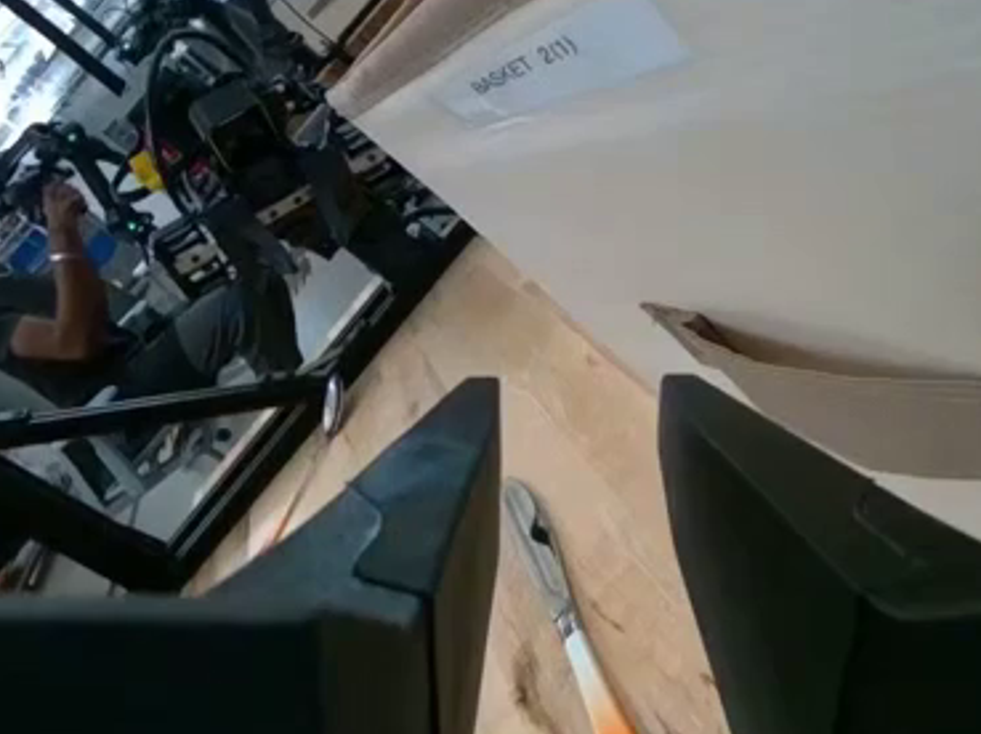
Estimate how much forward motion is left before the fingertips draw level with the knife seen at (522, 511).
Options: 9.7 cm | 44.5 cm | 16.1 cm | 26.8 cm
26.8 cm
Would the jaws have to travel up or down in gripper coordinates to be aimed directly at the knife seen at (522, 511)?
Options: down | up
down
